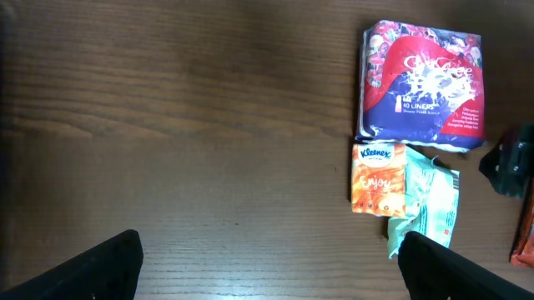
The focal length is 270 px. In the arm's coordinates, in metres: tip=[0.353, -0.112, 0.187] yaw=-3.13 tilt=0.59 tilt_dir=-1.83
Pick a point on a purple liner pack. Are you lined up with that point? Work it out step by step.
Purple liner pack: pixel (421, 84)
Spot straight below the gripper: (234, 202)
Gap right in the picture ≈ 0.175 m
Gap up in the picture ≈ 0.119 m
Picture right, in the arm's axes = (cos(yaw), sin(yaw)) = (cos(-3.13), sin(-3.13)) = (-1.000, -0.012)
Picture up, in the arm's axes = (-sin(yaw), cos(yaw)) = (0.012, -1.000)
Move = gap right × picture right + gap up × picture up = 0.175 × (-1.000, -0.012) + 0.119 × (0.012, -1.000) = (-0.174, -0.121) m
Goal = tip + move = (0.353, -0.112) + (-0.174, -0.121) = (0.179, -0.233) m
Length of the move = √((-0.174)² + (-0.121)²) = 0.212 m
Lined up (within 0.02 m)? 0.212 ≥ 0.02, so no
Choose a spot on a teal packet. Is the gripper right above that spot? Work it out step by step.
Teal packet: pixel (432, 182)
Spot straight below the gripper: (234, 202)
Gap right in the picture ≈ 0.205 m
Gap up in the picture ≈ 0.024 m
Picture right, in the arm's axes = (cos(yaw), sin(yaw)) = (cos(-3.13), sin(-3.13)) = (-1.000, -0.012)
Picture up, in the arm's axes = (-sin(yaw), cos(yaw)) = (0.012, -1.000)
Move = gap right × picture right + gap up × picture up = 0.205 × (-1.000, -0.012) + 0.024 × (0.012, -1.000) = (-0.205, -0.026) m
Goal = tip + move = (0.353, -0.112) + (-0.205, -0.026) = (0.148, -0.138) m
Length of the move = √((-0.205)² + (-0.026)²) = 0.207 m
Lined up (within 0.02 m)? 0.207 ≥ 0.02, so no
